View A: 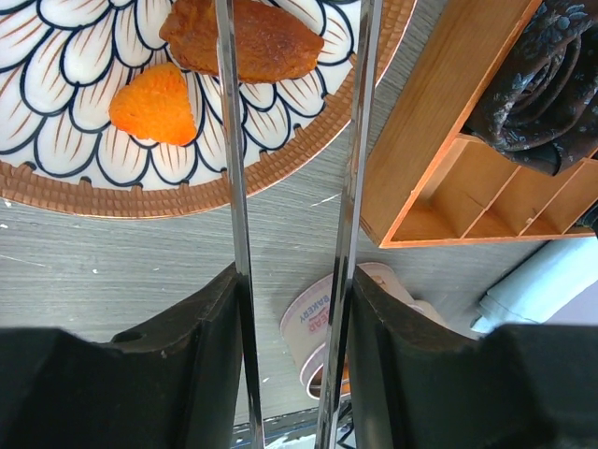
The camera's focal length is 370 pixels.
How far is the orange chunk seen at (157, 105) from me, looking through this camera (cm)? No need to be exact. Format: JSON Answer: {"result_cm": 15}
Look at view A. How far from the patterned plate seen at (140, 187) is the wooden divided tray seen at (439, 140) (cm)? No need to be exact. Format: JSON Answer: {"result_cm": 16}
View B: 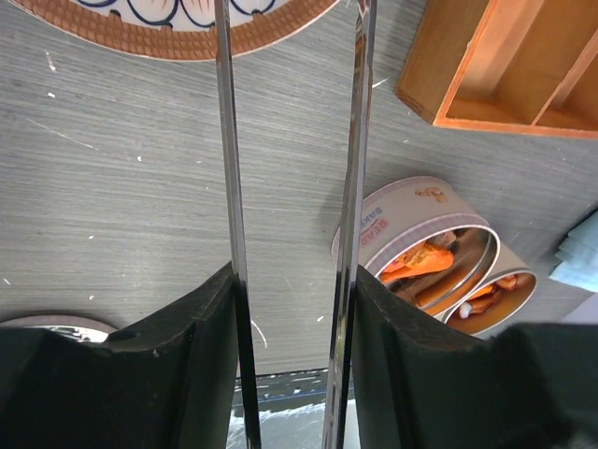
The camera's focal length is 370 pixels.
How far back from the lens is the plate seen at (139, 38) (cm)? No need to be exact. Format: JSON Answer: {"result_cm": 16}
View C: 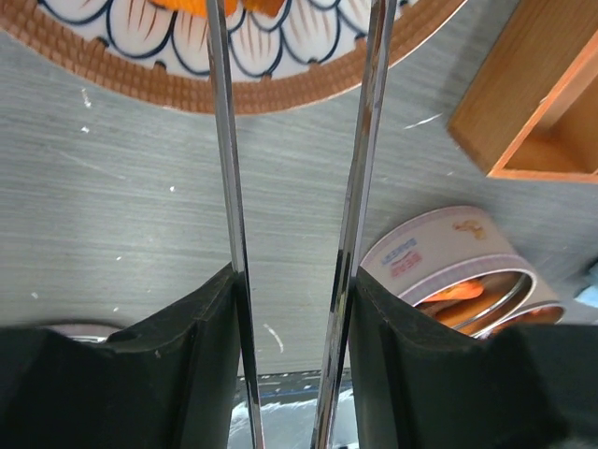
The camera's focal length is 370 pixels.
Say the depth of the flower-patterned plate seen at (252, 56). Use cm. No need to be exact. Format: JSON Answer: {"result_cm": 15}
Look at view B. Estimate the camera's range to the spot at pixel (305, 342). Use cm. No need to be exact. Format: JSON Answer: {"result_cm": 45}
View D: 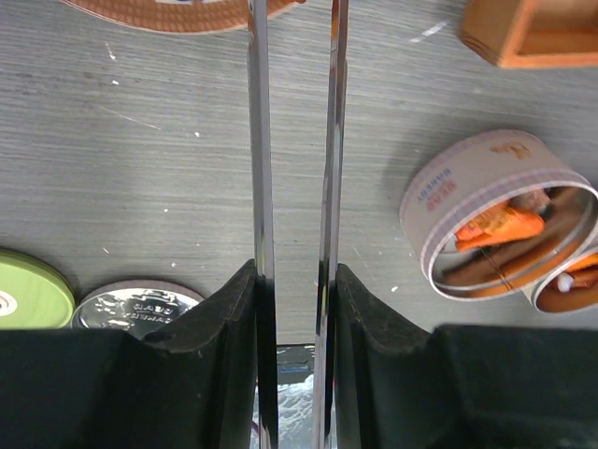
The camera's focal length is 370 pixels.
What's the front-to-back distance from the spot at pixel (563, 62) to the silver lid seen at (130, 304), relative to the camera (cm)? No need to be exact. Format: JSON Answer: {"result_cm": 16}
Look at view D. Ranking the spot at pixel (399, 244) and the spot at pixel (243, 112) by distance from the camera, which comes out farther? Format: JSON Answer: {"result": "spot at pixel (399, 244)"}
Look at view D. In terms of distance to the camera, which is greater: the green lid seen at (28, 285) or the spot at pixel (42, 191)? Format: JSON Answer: {"result": "green lid seen at (28, 285)"}
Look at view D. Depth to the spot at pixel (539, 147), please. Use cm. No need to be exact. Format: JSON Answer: {"result_cm": 27}
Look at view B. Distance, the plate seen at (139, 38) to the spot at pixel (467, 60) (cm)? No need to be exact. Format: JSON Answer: {"result_cm": 17}
